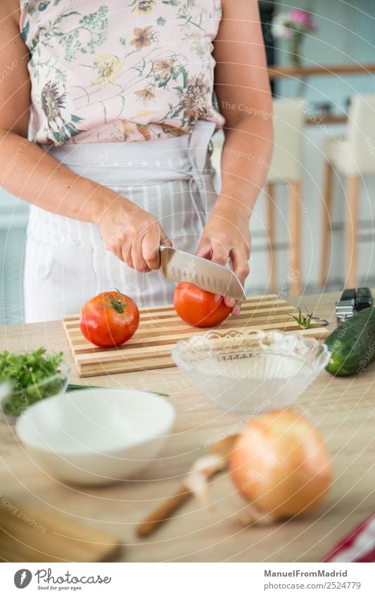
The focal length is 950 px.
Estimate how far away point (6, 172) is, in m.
1.370
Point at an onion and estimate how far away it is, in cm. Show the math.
Position in the image: (281, 465)
Edges: (269, 413), (293, 515)
Size in pixels = √((293 − 269)² + (515 − 413)²) = 105 px
Physical size ≈ 10.3 cm
Depth = focal length × physical size ÷ size in pixels = 950 × 10.3 ÷ 105 = 93.2 cm
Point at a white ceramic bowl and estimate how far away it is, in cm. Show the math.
Position in the image: (96, 433)
Edges: (21, 441), (172, 426)
Size in pixels = √((172 − 21)² + (441 − 426)²) = 152 px
Physical size ≈ 15.9 cm
Depth = focal length × physical size ÷ size in pixels = 950 × 15.9 ÷ 152 = 99.4 cm
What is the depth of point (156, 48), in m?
1.399
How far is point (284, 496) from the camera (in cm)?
91.8
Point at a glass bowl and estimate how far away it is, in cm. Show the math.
Position in the image: (250, 366)
Edges: (174, 362), (323, 368)
Size in pixels = √((323 − 174)² + (368 − 362)²) = 149 px
Physical size ≈ 17.5 cm
Depth = focal length × physical size ÷ size in pixels = 950 × 17.5 ÷ 149 = 111.6 cm
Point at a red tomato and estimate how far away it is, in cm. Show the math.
Position in the image: (109, 319)
Edges: (80, 328), (138, 311)
Size in pixels = √((138 − 80)² + (328 − 311)²) = 60 px
Physical size ≈ 8.1 cm
Depth = focal length × physical size ÷ size in pixels = 950 × 8.1 ÷ 60 = 128.2 cm
